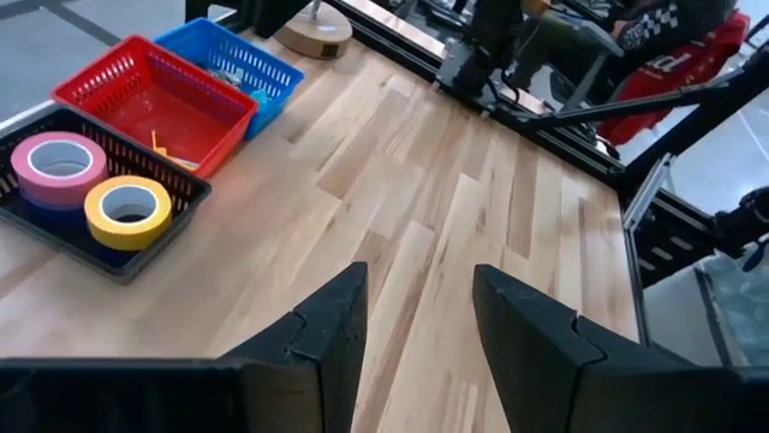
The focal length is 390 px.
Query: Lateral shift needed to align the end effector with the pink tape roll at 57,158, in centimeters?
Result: Left 29.2 cm.
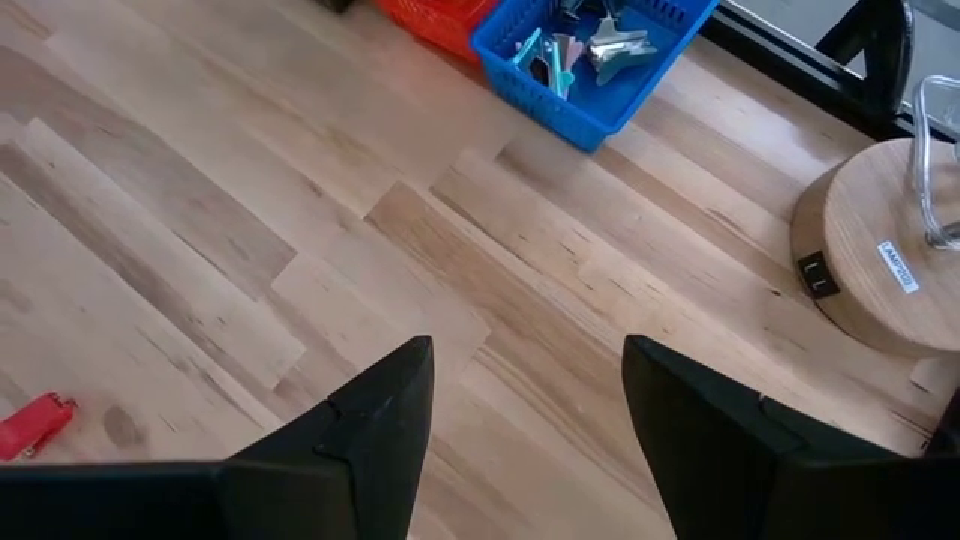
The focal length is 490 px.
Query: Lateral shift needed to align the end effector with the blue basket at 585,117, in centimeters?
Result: Right 4.7 cm.
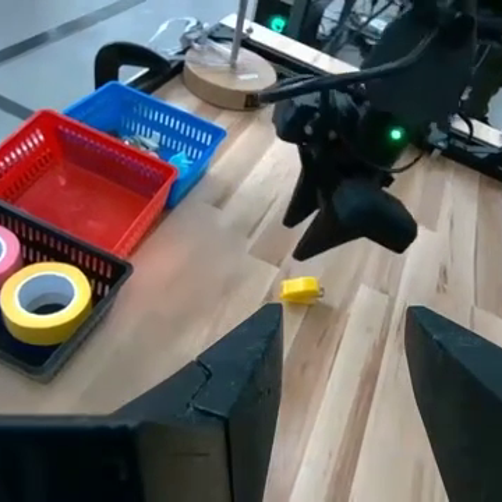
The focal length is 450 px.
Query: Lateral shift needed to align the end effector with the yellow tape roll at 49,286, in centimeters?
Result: Left 21.1 cm.
